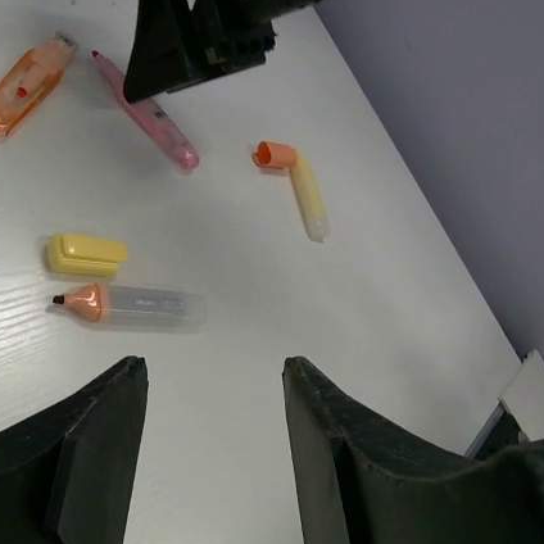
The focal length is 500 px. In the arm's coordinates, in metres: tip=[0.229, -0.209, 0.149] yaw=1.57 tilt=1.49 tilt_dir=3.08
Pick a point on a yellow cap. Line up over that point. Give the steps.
Yellow cap: at (86, 255)
Going straight down, the gripper lands at: (49, 471)
Error right in the picture ≈ -0.008 m, after correcting for the viewing angle (in raw pixels, the point is right of the landing spot)
Error up in the picture ≈ 0.118 m
Picture right, in the arm's axes = (cos(yaw), sin(yaw)) = (cos(1.57), sin(1.57)) = (0.001, 1.000)
Picture up, in the arm's axes = (-sin(yaw), cos(yaw)) = (-1.000, 0.001)
Move = error right · picture right + error up · picture up = -0.008 · (0.001, 1.000) + 0.118 · (-1.000, 0.001) = (-0.118, -0.008) m
New position = tip + move = (0.229, -0.209) + (-0.118, -0.008) = (0.111, -0.217) m
Distance to move = √((-0.118)² + (-0.008)²) = 0.118 m
Already lined up (within 0.02 m)? 0.118 ≥ 0.02, so no
